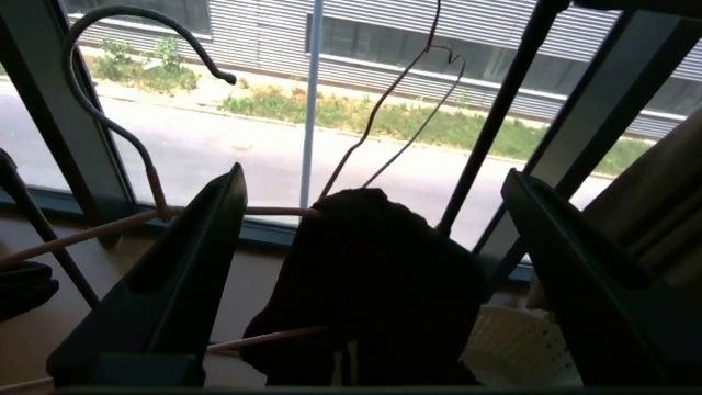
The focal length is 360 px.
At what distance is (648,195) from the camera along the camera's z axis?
118.7 cm

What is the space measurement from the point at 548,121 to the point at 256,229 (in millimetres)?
1237

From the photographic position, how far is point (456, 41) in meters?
1.140

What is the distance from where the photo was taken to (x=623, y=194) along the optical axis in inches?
49.54

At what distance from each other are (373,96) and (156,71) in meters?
0.775

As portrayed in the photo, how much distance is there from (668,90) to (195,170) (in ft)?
5.724

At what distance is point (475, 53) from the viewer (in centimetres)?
116.0

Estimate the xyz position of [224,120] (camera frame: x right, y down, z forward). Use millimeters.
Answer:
(-485, -299, 1367)

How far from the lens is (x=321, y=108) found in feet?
4.329

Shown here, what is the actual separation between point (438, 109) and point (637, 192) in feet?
2.430

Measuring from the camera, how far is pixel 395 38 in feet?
3.758

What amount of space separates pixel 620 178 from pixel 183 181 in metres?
1.739

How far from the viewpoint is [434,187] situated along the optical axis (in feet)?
5.042

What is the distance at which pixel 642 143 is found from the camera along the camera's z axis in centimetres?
125.7

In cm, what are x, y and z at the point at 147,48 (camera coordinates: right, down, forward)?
(-68.8, -50.5, 119.5)

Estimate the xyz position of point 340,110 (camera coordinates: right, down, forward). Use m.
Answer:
(-0.035, -0.324, 1.320)

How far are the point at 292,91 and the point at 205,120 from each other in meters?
0.371

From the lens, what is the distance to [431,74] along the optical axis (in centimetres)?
121.4

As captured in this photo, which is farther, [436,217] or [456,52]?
[436,217]

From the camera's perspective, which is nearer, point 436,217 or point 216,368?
point 216,368
